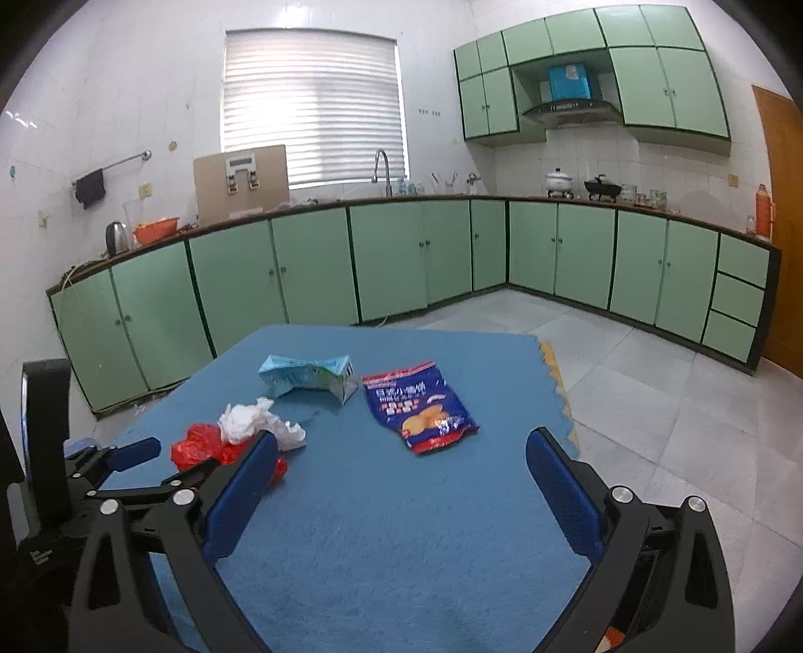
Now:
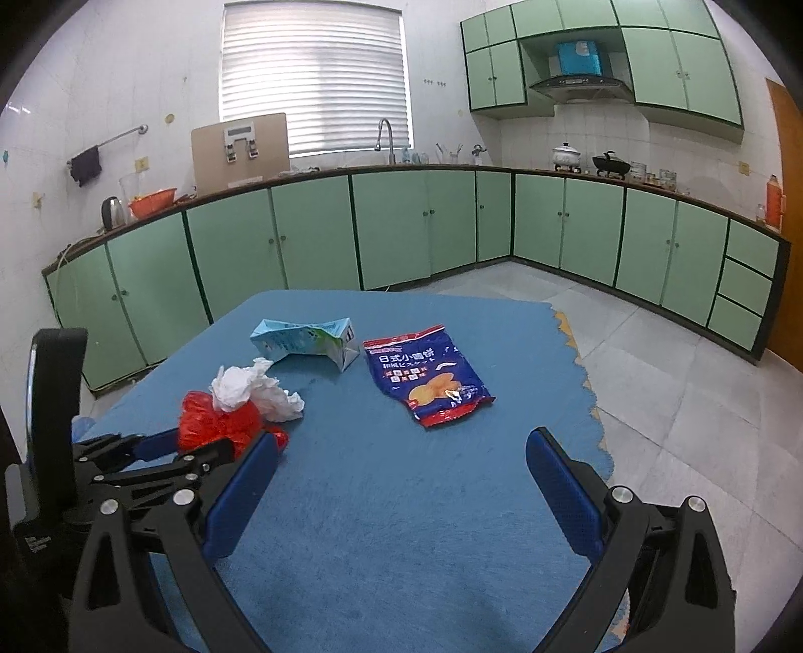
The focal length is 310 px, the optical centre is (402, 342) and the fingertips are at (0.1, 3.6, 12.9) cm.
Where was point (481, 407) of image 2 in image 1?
[466, 435]
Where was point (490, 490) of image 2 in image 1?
[474, 506]
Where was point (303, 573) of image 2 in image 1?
[310, 579]
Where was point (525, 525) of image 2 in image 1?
[505, 536]
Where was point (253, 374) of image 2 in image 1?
[256, 412]
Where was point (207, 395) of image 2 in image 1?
[213, 427]
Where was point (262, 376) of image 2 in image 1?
[265, 414]
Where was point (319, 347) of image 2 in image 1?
[322, 382]
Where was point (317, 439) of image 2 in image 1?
[320, 465]
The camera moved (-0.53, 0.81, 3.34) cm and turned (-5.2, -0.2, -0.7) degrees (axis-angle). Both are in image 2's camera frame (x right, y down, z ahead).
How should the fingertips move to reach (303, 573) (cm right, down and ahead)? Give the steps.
Match in image 1: (310, 579)
Lens distortion: too large to triangulate
Estimated depth ≈ 13.7 cm
Right of the camera ≈ -5.8 cm
Down from the camera ≈ 13.6 cm
From the fingertips = (right, down, depth) - fingertips = (-5.8, 13.6, 13.7) - (0.1, 3.6, 12.9) = (-5.9, 10.0, 0.8) cm
If I closed now, would that point be between the fingertips? no
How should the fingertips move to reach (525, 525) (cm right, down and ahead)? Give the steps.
Match in image 1: (505, 536)
Lens distortion: too large to triangulate
Estimated depth ≈ 15.5 cm
Right of the camera ≈ 7.6 cm
Down from the camera ≈ 11.2 cm
From the fingertips = (right, down, depth) - fingertips = (7.6, 11.2, 15.5) - (0.1, 3.6, 12.9) = (7.5, 7.6, 2.6) cm
If I closed now, would that point be between the fingertips? no
